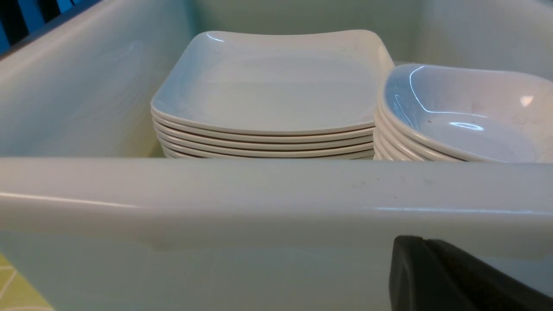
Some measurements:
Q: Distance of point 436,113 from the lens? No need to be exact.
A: 275 mm.
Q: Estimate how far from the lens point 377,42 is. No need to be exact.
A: 457 mm.
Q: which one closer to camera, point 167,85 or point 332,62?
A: Point 167,85.
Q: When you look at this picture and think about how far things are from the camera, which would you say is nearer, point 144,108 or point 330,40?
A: Point 144,108.
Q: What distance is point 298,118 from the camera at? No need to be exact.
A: 353 mm.
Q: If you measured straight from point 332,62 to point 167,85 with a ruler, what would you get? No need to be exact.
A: 189 mm.
